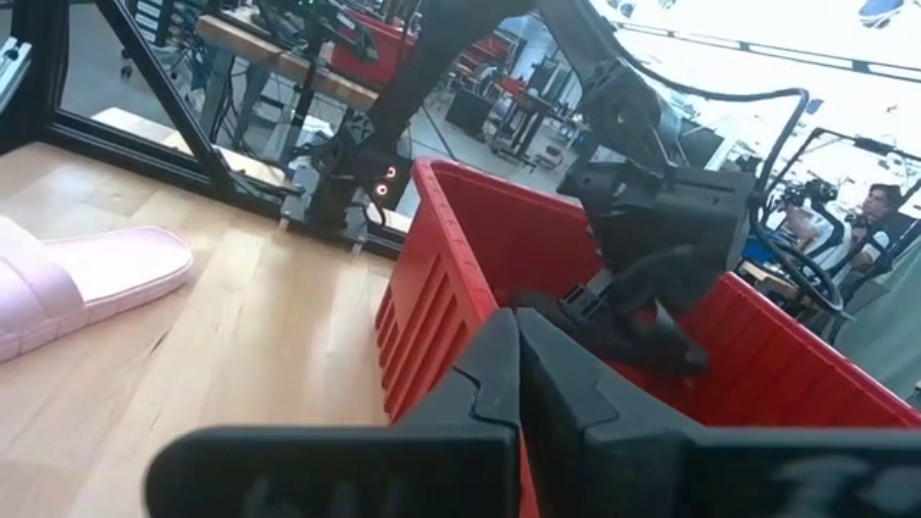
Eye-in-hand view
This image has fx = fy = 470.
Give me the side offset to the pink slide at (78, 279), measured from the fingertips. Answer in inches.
Left: 12.6 inches.

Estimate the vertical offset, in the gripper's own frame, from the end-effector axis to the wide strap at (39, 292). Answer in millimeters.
Down: 83 millimeters.

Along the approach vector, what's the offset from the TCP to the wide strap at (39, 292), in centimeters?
20.4 centimeters.

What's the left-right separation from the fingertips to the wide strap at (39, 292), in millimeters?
Left: 313 millimeters.

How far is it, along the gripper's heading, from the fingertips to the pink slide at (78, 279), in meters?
0.246 meters.

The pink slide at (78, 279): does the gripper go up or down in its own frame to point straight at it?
Down.

